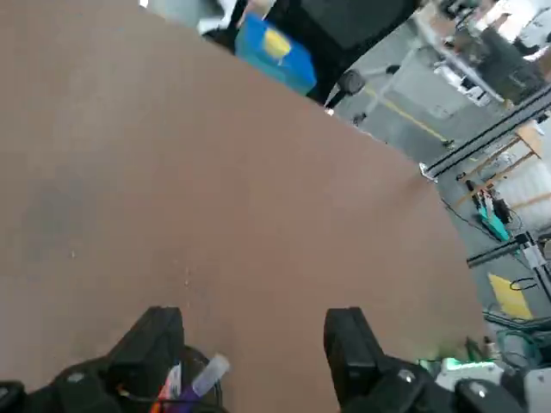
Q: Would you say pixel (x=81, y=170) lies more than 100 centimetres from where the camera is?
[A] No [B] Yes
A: [A]
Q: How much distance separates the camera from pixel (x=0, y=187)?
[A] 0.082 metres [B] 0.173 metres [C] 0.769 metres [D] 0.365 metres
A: [D]
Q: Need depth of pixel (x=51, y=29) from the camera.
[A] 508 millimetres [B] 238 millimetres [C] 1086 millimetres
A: [A]
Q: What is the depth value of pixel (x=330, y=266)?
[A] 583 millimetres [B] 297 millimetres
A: [A]
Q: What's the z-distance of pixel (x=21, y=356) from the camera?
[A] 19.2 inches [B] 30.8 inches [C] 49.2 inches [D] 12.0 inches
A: [D]
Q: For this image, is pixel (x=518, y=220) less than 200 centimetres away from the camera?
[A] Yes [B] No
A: [B]
